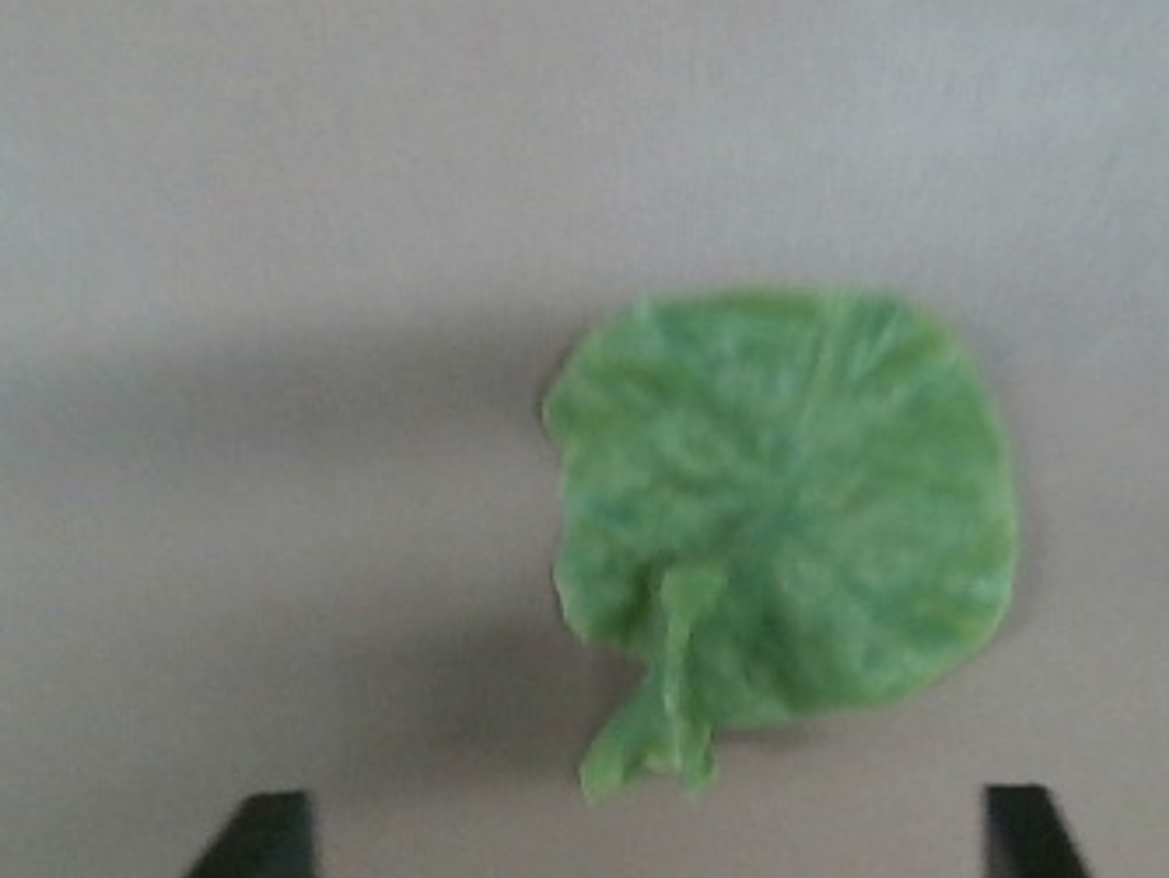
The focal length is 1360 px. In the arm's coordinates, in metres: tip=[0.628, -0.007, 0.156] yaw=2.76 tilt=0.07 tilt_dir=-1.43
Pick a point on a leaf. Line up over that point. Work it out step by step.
Leaf: at (789, 515)
Going straight down, the gripper lands at: (709, 547)
Error right in the image: about 0.019 m
Error up in the image: about 0.007 m
Image right, in the arm's axes = (cos(yaw), sin(yaw)) = (cos(2.76), sin(2.76)) = (-0.928, 0.372)
Image up, in the arm's axes = (-sin(yaw), cos(yaw)) = (-0.372, -0.928)
Move = error right * image right + error up * image up = 0.019 * (-0.928, 0.372) + 0.007 * (-0.372, -0.928) = (-0.020, 0.001) m
New position = tip + move = (0.628, -0.007) + (-0.020, 0.001) = (0.608, -0.006) m
Distance to move = sqrt((-0.020)^2 + 0.001^2) = 0.02002 m
Lined up to begin with (within 0.02 m)? 0.02002 >= 0.02, so no
